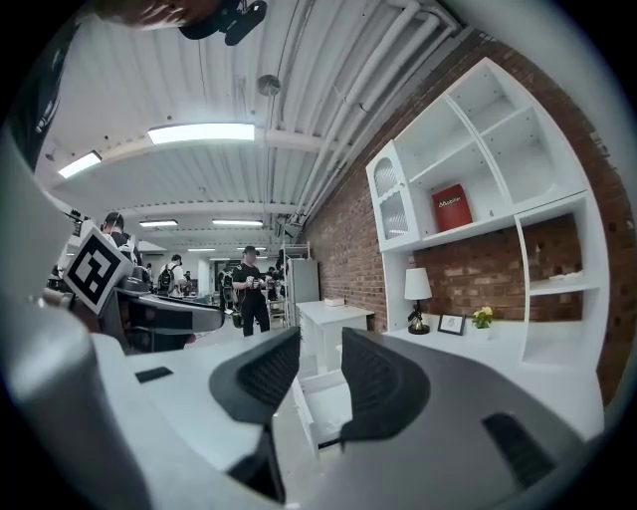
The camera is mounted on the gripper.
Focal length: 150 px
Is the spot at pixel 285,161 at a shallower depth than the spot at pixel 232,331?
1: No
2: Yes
2
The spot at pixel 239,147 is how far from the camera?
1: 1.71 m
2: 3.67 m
1
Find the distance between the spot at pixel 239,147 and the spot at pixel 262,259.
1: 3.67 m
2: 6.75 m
1
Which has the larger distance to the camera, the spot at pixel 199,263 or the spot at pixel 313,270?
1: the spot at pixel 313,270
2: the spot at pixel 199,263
2
